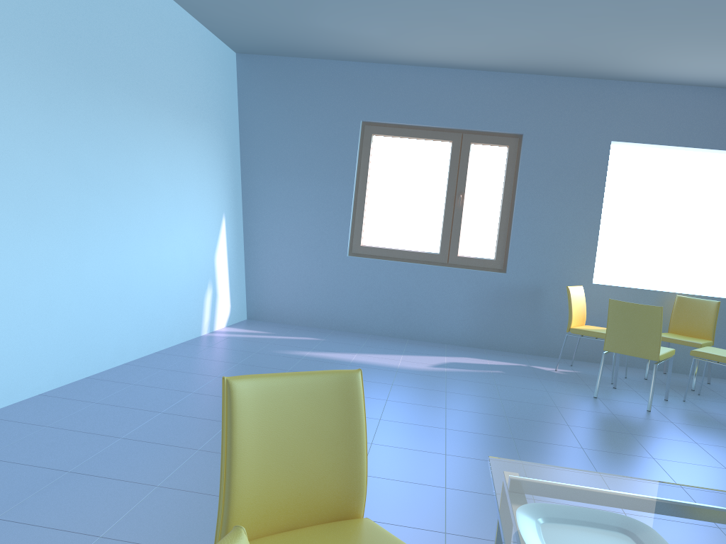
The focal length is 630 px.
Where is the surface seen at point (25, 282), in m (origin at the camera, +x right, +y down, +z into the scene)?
(-1.62, 0.05, 3.03)

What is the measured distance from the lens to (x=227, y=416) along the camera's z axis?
1271 millimetres

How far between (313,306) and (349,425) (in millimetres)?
4564

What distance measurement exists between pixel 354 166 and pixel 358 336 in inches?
61.8

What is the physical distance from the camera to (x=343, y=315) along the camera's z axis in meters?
5.94

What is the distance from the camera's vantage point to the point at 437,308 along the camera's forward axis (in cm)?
582

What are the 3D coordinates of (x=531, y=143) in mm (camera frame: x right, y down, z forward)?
(1504, -1149, 5616)

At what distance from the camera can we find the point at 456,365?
16.3 feet

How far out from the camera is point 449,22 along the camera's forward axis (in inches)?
174

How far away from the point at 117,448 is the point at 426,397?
1931mm

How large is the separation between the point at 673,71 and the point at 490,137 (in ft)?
5.03

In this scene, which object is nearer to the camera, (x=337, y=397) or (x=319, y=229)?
(x=337, y=397)

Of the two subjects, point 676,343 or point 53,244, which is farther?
point 676,343

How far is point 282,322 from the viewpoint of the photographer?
6.02 meters

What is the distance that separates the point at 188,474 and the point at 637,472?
80.9 inches

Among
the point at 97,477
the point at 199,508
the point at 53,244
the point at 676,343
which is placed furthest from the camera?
the point at 676,343

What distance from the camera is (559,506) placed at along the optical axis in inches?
41.0

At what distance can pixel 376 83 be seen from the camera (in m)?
5.76

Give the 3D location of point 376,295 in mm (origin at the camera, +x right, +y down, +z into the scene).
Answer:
(129, 222, 5885)

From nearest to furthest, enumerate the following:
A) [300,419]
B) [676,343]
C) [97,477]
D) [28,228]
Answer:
[300,419]
[97,477]
[28,228]
[676,343]

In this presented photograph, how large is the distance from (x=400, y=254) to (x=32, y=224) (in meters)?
3.45

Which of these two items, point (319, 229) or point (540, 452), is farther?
point (319, 229)

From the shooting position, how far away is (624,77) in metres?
5.37
